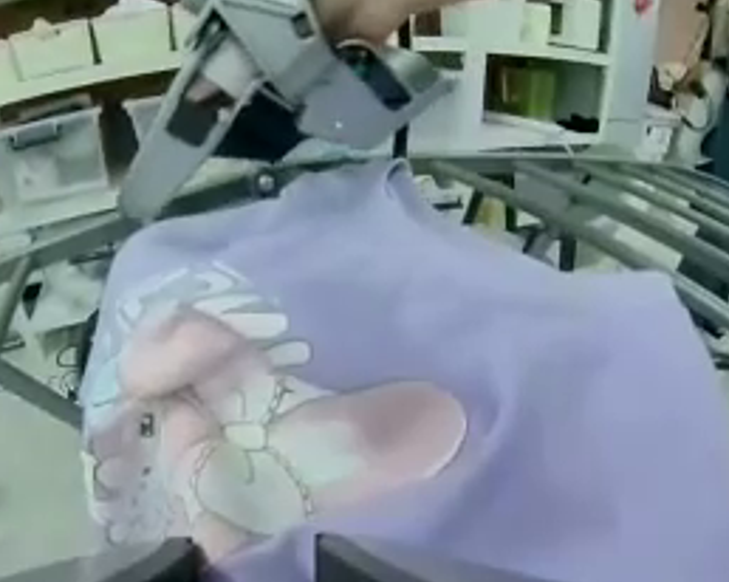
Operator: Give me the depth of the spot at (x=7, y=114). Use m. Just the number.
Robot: 1.304
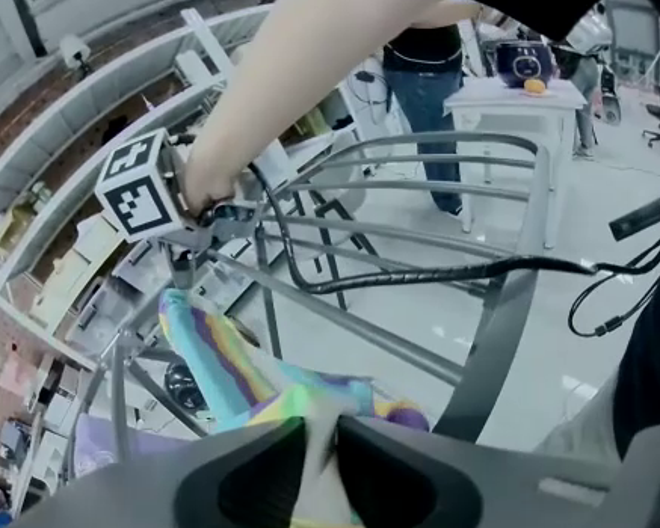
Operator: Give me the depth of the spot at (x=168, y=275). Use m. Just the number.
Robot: 1.282
